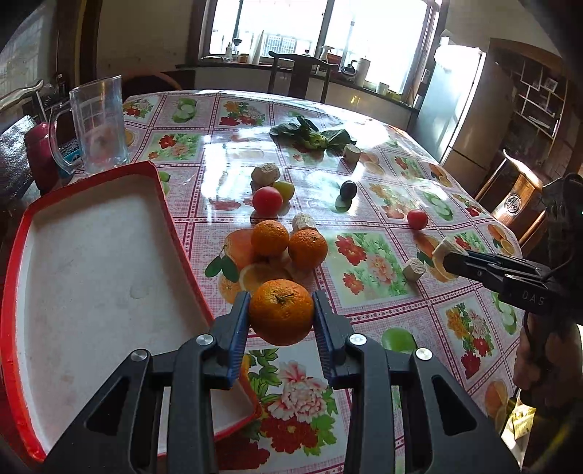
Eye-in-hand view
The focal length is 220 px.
is the spot at pixel (398, 92) closer than 610 millimetres to the camera
no
Which of these is closer to the viewer: the spot at pixel (297, 317) or the spot at pixel (379, 129)?
spot at pixel (297, 317)
Which sits closer to the camera, the spot at pixel (141, 278) or the spot at pixel (336, 392), in this frame?
spot at pixel (336, 392)
Guess how far the spot at pixel (183, 252) is from the lens. Use millimeters.
163
If you measured straight from the spot at pixel (336, 392) to the spot at pixel (297, 317) with a ruler, what would you get in millimeters?
90
Find the distance between the spot at pixel (103, 140) and the camera. Use millimeters.
214
How far off is the spot at pixel (379, 129) from the spot at pixel (103, 140) in millimeters?
631
Could you tell me how far apart the spot at pixel (398, 92) and the spot at pixel (183, 252) really are in millimeters?
2060
